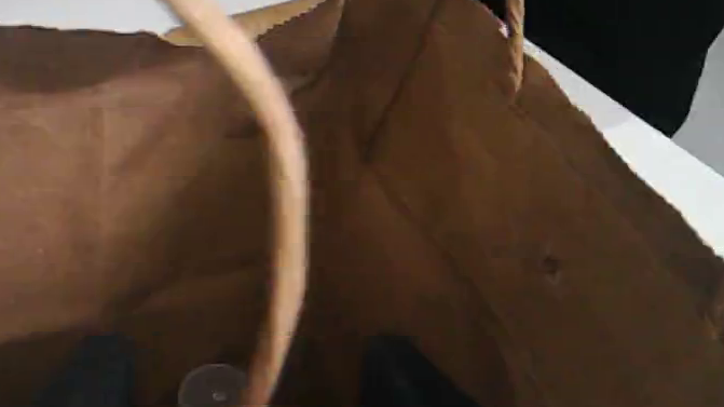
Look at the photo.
closest to cam between point column 470, row 303 and point column 265, row 141?
Answer:
point column 470, row 303
Is it point column 579, row 243 or point column 372, row 103 that's farther from the camera?
Answer:
point column 372, row 103
Tell me the distance from the viewpoint to point column 439, row 2. Answer in cm. Round it.
Answer:
~24 cm
Taking depth into account, what's the distance between point column 579, row 243 and point column 467, row 314, in cm? Round it.
Answer:
~5 cm
Can you tell how far point column 467, row 314 is from the camera, in cm? Round it.
Answer:
~26 cm
